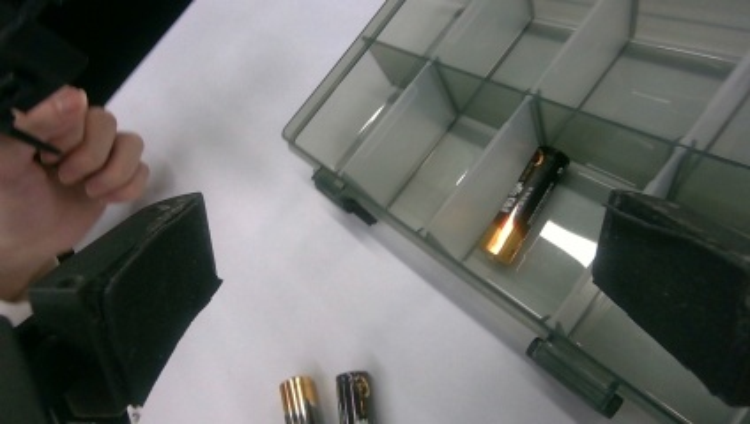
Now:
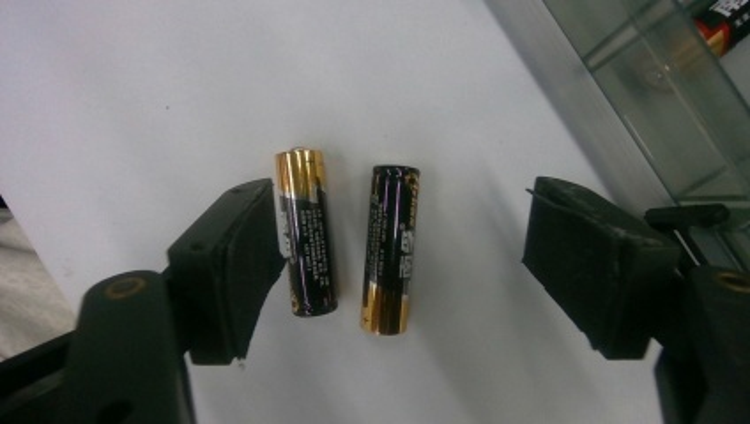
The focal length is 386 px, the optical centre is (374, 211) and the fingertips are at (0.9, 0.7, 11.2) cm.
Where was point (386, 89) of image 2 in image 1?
[343, 320]
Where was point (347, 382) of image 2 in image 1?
out of view
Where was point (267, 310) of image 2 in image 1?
out of view
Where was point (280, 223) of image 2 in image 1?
out of view
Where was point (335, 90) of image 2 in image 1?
[315, 331]
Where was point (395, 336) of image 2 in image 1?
out of view
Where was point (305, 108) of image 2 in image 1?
[300, 348]
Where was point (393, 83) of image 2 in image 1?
[347, 316]
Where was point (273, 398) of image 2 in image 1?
out of view
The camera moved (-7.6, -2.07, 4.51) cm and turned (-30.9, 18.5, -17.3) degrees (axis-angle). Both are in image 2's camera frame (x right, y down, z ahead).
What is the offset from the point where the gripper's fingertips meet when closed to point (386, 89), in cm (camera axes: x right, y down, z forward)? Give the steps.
In image 1: (343, 320)
Lens distortion: small
Corrected for the turn = (343, 320) rotated by (30.9, -18.5, 17.3) degrees = (206, 71)
Shift in x = 206 - 386 = -180 px
Pixels from centre = 206 - 374 = -168 px
Depth = (focal length × move right - pixels from centre × move ahead) / shift = (386 × (-7.6) - (-168) × 4.51) / (-180) = (-2933.6 - (-757.68)) / (-180) = -2175.92 / (-180) = 12.1 cm
Right of the camera = (x - centre x) × depth / focal length = (386 - 374) × 12.1 / 386 = 0.4 cm
Down from the camera = (y - centre y) × depth / focal length = (89 - 211) × 12.1 / 386 = -3.8 cm
Offset = (right, down, depth) - fingertips = (0.4, -3.8, 12.1) - (0.9, 0.7, 11.2) = (-0.5, -4.5, 0.9) cm
Would the fingertips close on that exact spot? no
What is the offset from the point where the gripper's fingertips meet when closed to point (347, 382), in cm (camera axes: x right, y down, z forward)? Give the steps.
In image 1: out of view, so can't triangulate
Depth ≈ 12.6 cm
Right of the camera = (x - centre x) × depth / focal length = (347 - 374) × 12.6 / 386 = -0.9 cm
Down from the camera = (y - centre y) × depth / focal length = (382 - 211) × 12.6 / 386 = 5.6 cm
Offset = (right, down, depth) - fingertips = (-0.9, 5.6, 12.6) - (0.9, 0.7, 11.2) = (-1.8, 4.9, 1.4) cm
Would the fingertips close on that exact spot? no
